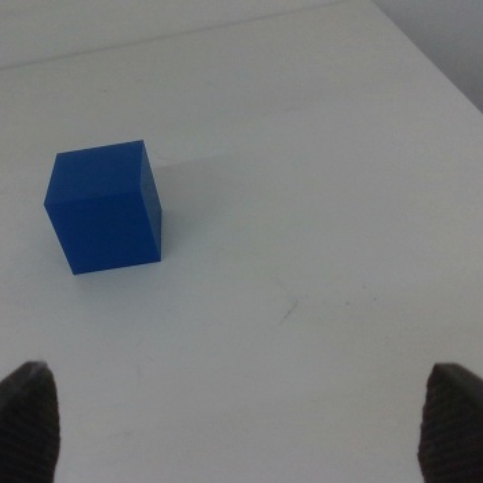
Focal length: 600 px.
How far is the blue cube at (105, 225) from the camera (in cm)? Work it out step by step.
Physical size ≈ 7.0 cm
Endpoints: (93, 147), (113, 269)
Size in the image = √((113 - 93)² + (269 - 147)²) = 124 px
Depth = focal length × physical size / size in the image = 600 × 7.0 / 124 = 33.9 cm
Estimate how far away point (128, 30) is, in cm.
60.4
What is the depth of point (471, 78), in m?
0.660
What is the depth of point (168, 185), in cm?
40.4
